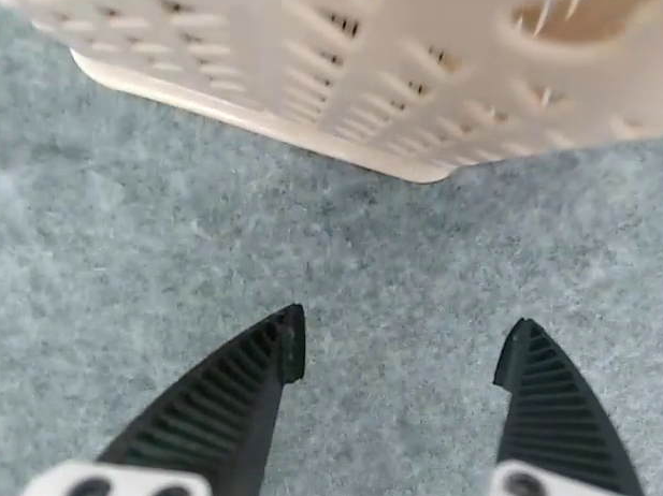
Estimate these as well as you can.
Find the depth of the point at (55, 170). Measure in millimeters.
169 mm
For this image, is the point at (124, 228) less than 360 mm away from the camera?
yes
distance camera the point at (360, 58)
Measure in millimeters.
79 mm
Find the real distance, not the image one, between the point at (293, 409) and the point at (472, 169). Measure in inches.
4.4 in
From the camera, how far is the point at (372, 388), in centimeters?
18.3 cm
